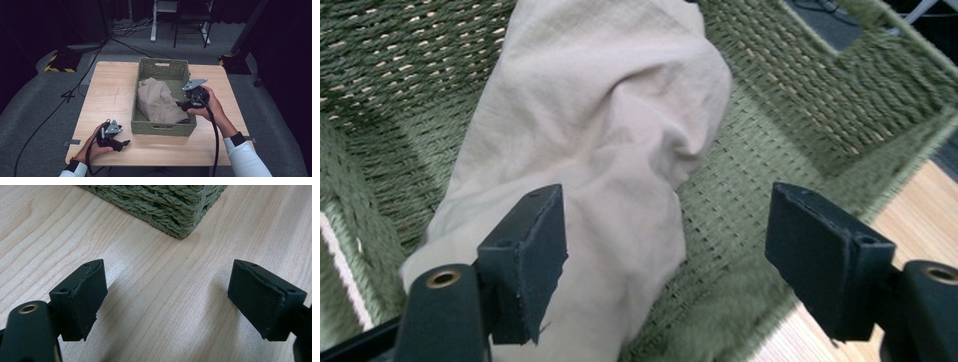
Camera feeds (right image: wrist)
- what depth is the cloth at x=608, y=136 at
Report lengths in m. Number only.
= 0.196
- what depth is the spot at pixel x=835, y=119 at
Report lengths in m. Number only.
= 0.319
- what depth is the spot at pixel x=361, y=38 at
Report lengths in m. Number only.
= 0.195
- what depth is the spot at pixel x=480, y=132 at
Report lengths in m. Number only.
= 0.210
